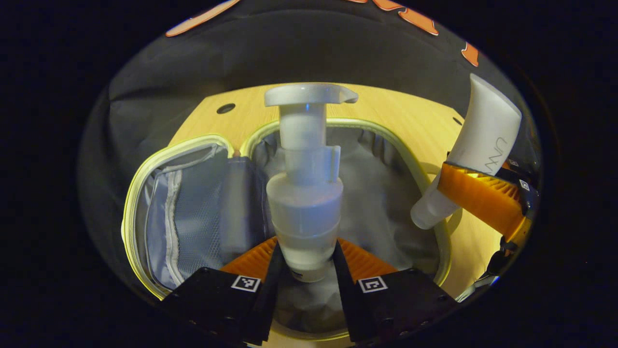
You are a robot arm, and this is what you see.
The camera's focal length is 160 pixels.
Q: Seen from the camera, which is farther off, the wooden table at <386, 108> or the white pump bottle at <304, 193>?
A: wooden table
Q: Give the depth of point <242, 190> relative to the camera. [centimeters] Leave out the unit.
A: 14.9
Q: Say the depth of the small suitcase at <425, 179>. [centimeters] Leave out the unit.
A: 15.5
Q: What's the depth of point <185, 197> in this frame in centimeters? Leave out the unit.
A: 17.3
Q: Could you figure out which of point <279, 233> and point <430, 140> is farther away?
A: point <430, 140>
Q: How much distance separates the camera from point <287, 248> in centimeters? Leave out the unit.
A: 10.4
